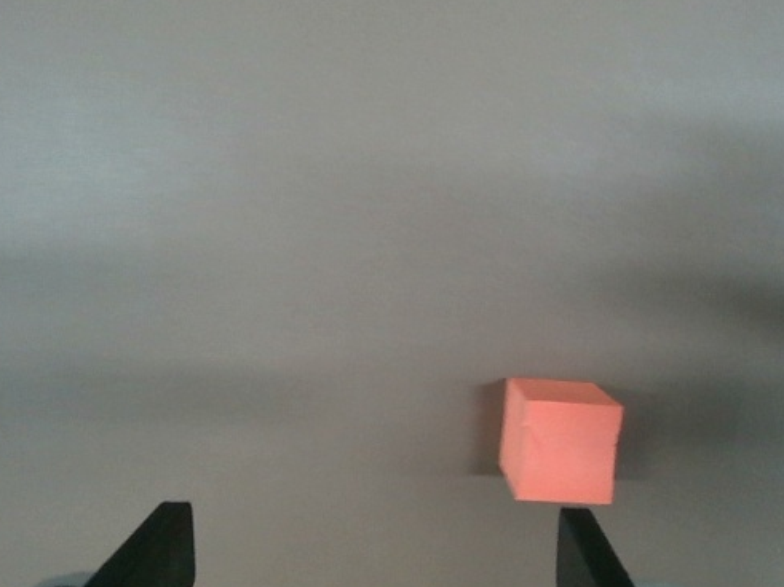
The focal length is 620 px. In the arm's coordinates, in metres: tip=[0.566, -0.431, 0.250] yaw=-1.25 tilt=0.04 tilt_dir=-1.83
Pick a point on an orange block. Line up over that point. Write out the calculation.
Orange block: pixel (558, 439)
Going straight down, the gripper lands at: (387, 359)
Offset right in the image ≈ 0.102 m
Offset up in the image ≈ -0.040 m
Image right, in the arm's axes = (cos(yaw), sin(yaw)) = (cos(-1.25), sin(-1.25)) = (0.315, -0.949)
Image up, in the arm's axes = (-sin(yaw), cos(yaw)) = (0.949, 0.315)
Move = offset right × image right + offset up × image up = 0.102 × (0.315, -0.949) + (-0.040) × (0.949, 0.315) = (-0.006, -0.109) m
Goal = tip + move = (0.566, -0.431) + (-0.006, -0.109) = (0.560, -0.540) m
Length of the move = √((-0.006)² + (-0.109)²) = 0.109 m
Lined up already (within 0.02 m)? 0.109 ≥ 0.02, so no
